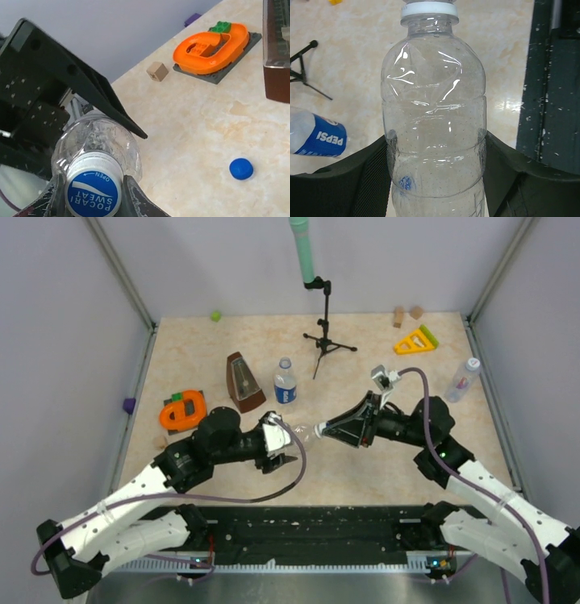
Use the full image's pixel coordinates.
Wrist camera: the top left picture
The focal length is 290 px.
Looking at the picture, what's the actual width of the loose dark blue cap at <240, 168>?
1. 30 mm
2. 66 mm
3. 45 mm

1

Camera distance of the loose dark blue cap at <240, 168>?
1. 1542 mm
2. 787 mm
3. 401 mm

3

